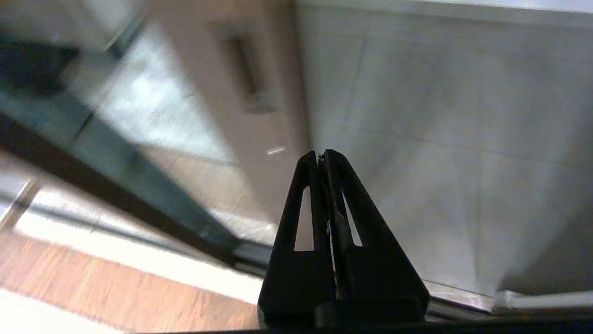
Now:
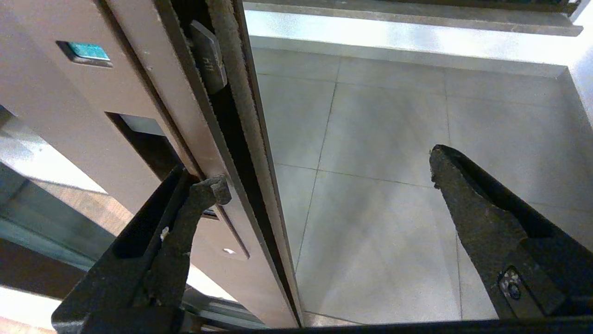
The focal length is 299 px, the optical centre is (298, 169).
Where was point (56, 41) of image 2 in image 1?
out of view
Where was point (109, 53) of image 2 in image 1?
out of view
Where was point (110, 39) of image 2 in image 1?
out of view
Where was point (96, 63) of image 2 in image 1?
out of view
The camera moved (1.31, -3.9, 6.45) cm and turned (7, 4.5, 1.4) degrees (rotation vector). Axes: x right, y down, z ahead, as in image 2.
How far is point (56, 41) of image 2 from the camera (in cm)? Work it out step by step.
In image 1: out of view, so can't triangulate
Depth ≈ 15.1 cm
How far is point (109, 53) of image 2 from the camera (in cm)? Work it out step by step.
In image 1: out of view, so can't triangulate
Depth ≈ 14.6 cm
